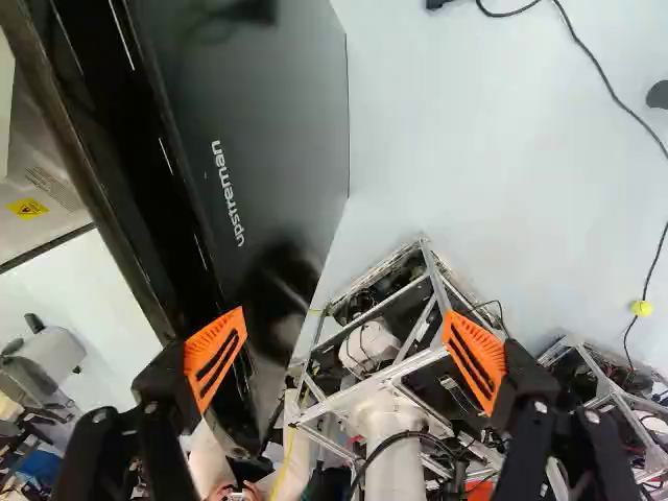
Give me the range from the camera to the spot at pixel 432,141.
79.4 centimeters
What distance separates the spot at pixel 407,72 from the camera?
71.2 centimeters
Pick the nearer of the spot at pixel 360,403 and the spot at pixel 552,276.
The spot at pixel 360,403
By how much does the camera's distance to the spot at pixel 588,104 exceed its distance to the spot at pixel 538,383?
58.8 centimeters
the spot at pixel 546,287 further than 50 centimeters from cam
Yes
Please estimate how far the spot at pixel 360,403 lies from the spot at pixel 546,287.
92.9 centimeters
